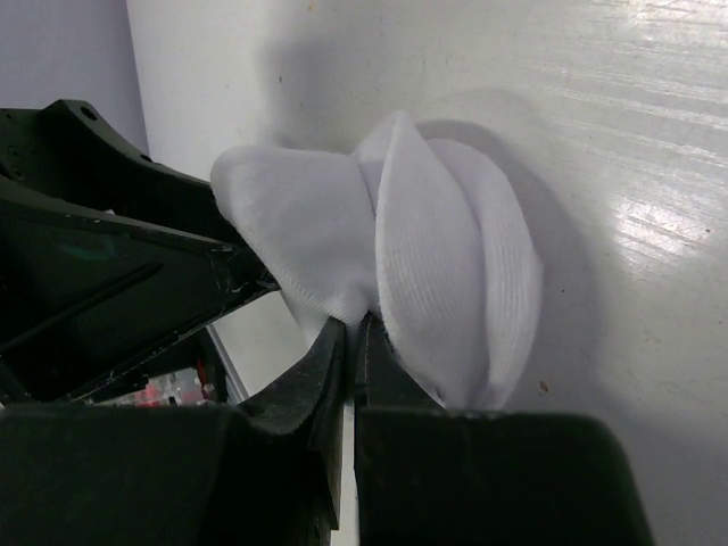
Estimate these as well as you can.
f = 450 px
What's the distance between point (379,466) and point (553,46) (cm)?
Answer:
9.1
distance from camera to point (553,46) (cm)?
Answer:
9.0
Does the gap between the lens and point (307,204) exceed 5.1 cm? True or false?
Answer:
True.
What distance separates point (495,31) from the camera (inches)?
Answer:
4.0
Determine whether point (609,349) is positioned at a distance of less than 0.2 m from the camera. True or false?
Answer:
True.
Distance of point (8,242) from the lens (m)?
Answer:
0.128
